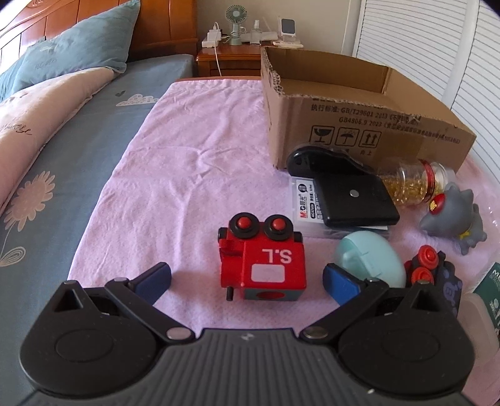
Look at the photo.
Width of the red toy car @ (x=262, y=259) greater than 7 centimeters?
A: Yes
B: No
B: No
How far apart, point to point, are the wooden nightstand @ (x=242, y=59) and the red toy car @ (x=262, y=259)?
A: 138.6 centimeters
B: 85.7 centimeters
B: 85.7 centimeters
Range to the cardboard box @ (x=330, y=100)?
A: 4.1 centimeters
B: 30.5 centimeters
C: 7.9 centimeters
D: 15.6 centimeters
D: 15.6 centimeters
